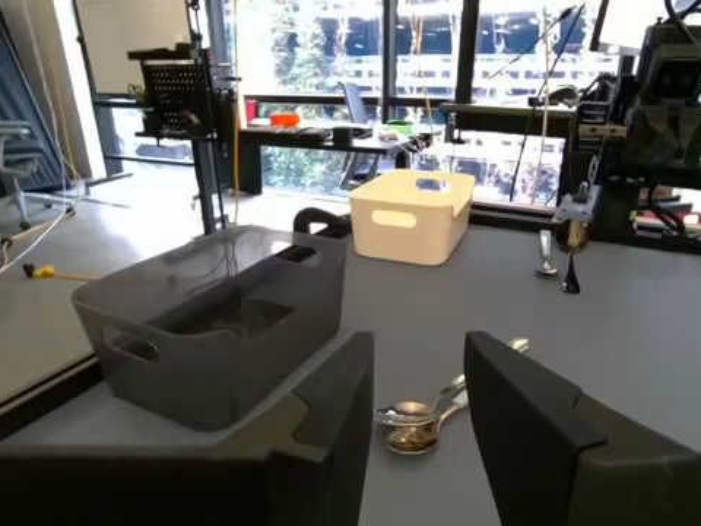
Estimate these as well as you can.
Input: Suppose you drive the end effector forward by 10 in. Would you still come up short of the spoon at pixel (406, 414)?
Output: Nope.
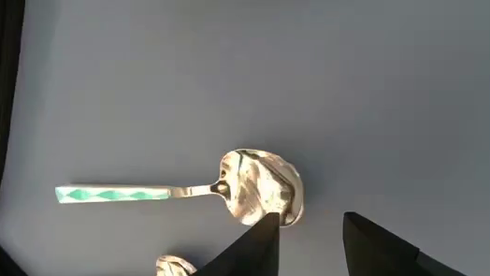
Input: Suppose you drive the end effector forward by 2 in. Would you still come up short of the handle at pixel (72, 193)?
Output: Yep.
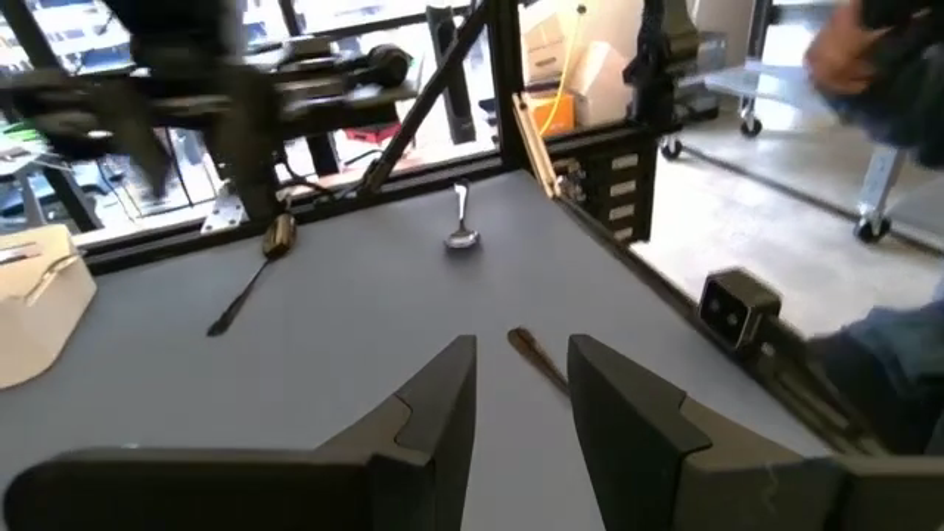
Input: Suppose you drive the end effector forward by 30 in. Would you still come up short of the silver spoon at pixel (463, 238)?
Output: Nope.
